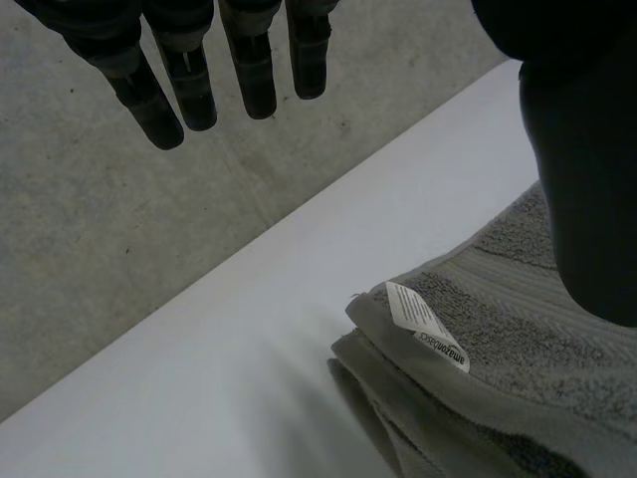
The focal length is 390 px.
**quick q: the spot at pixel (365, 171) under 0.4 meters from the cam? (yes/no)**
No.

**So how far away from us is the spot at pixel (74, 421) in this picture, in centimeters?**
Maybe 44.2 centimeters.

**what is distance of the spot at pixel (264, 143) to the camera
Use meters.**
It's about 0.658 meters away.

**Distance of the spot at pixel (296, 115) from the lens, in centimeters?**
Its depth is about 67.7 centimeters.

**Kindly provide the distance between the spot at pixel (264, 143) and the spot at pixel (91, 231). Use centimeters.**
Around 29.7 centimeters.

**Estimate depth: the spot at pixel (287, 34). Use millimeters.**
Somewhere near 647 millimeters.

